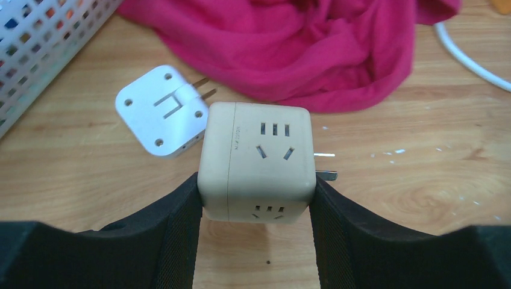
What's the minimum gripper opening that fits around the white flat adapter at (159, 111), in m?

Around 0.058 m, I'd say.

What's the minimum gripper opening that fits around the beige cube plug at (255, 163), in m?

Around 0.055 m, I'd say.

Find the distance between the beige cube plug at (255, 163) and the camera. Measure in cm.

About 12.3 cm.

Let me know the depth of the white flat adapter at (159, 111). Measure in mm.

That's 203 mm.

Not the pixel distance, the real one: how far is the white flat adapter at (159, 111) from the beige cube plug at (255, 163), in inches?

4.5 in

